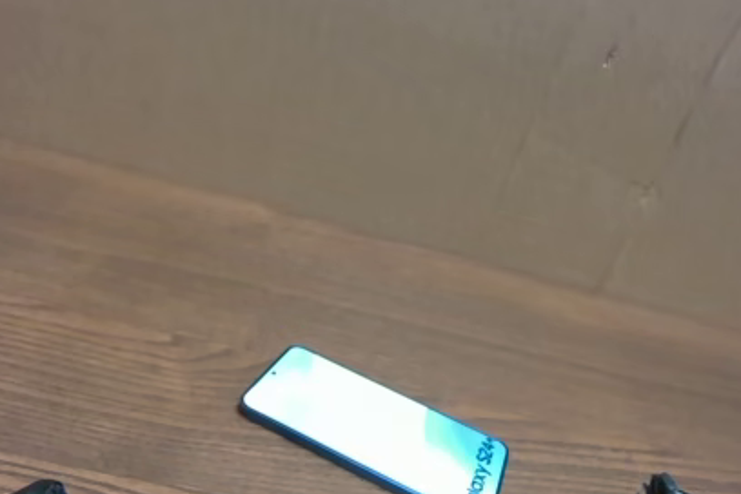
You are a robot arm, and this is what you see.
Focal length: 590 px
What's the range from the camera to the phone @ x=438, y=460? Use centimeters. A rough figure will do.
35 centimeters.

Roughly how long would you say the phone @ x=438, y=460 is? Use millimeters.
157 millimeters.

